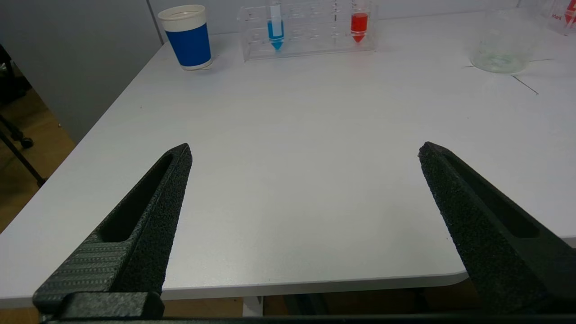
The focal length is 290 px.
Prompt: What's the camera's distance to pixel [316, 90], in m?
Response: Around 0.432 metres.

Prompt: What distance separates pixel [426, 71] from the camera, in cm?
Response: Around 44.8 centimetres.

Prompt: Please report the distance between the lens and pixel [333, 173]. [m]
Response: Around 0.301 metres.

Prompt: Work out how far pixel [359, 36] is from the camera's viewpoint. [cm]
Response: Around 51.6 centimetres.

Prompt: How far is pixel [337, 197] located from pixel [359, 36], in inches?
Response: Around 14.2 inches.

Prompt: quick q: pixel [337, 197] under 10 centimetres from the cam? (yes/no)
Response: No.

